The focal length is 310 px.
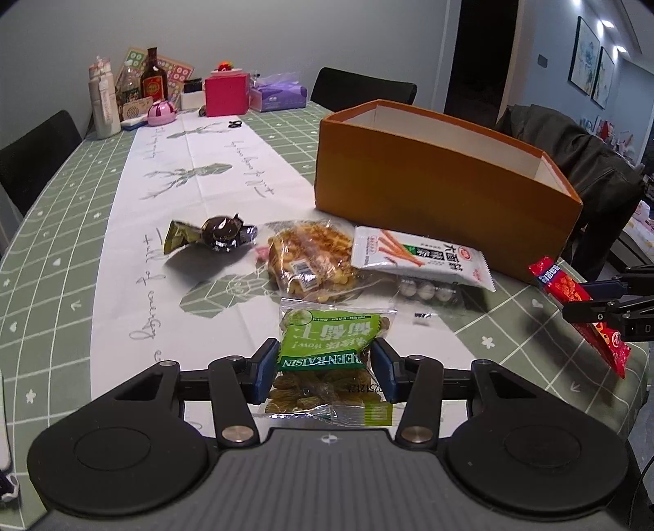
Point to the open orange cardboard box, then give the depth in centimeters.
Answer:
[429, 184], 28.7 centimeters

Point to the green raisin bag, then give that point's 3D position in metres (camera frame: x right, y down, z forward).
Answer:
(327, 355), at (-0.001, 0.037, 0.132)

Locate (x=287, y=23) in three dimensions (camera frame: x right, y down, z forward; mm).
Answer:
(-152, -915, 841)

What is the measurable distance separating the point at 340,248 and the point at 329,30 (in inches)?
44.69

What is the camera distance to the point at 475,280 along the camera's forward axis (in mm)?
251

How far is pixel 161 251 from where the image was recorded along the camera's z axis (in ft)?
0.954

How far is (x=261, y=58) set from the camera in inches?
35.45

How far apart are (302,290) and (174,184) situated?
31.3 cm

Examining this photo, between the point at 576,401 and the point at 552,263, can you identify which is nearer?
the point at 576,401

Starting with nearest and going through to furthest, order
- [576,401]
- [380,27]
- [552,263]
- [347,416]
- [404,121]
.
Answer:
1. [347,416]
2. [576,401]
3. [552,263]
4. [404,121]
5. [380,27]

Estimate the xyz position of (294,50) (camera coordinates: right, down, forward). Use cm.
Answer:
(-12.8, -84.2, 92.9)

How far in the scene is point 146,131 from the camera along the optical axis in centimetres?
65.2

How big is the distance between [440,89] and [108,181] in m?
1.555

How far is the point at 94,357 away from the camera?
187mm

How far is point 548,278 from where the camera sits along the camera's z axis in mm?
217

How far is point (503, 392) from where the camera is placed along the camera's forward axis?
0.249 feet

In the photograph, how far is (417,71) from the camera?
1208 millimetres

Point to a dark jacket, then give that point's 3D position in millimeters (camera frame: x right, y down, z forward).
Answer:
[572,155], at (624, -301, 553)

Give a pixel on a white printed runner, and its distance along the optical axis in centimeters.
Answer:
[172, 163], 46.9 centimeters

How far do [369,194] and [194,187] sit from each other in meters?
0.254

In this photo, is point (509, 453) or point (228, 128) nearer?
point (509, 453)
